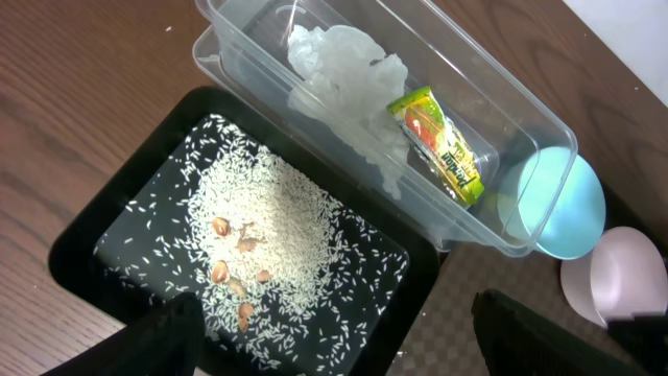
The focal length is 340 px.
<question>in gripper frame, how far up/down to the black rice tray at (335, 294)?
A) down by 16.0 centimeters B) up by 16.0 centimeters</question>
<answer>A</answer>
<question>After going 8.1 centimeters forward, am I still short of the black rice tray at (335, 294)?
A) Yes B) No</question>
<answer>A</answer>
